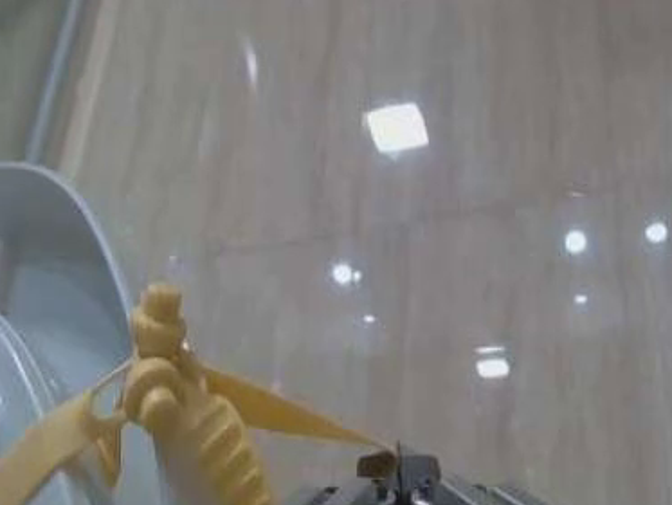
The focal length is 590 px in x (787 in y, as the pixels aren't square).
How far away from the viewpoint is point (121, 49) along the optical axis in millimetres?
978

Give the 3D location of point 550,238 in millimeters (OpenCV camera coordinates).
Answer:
(211, -10, 566)

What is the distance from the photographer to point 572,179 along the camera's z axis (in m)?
0.580

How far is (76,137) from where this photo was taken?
3.066 feet

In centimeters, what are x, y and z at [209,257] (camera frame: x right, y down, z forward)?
(-15.1, 0.4, 72.8)

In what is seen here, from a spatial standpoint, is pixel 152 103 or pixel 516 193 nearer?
pixel 516 193

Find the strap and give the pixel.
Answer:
(200, 421)

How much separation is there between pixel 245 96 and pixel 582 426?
538mm

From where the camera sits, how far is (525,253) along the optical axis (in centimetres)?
57.0

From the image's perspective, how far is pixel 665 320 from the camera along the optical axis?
1.625 feet

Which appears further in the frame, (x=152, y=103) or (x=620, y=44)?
(x=152, y=103)

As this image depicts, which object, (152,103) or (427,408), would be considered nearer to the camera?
(427,408)

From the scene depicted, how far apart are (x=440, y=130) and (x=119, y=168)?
0.470 metres

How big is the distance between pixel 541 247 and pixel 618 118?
0.435ft

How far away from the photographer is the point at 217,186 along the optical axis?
0.770 m

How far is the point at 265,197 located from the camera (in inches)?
28.63

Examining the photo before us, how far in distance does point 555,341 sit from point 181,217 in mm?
480

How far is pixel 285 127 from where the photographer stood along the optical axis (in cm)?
76.1
